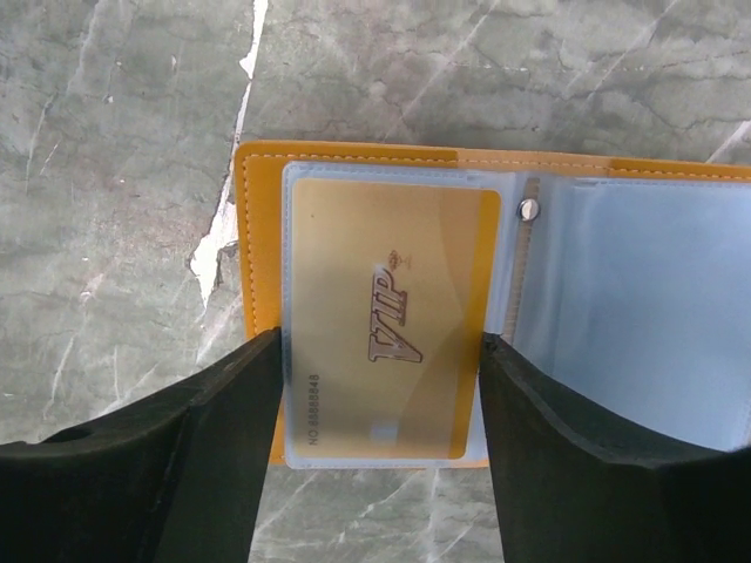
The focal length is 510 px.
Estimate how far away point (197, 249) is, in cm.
14.6
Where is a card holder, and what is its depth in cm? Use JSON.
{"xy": [640, 381], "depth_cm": 15.1}
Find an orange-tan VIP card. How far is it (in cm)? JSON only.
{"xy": [387, 237], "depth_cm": 13.3}
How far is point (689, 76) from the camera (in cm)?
13.8
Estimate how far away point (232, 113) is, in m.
0.135
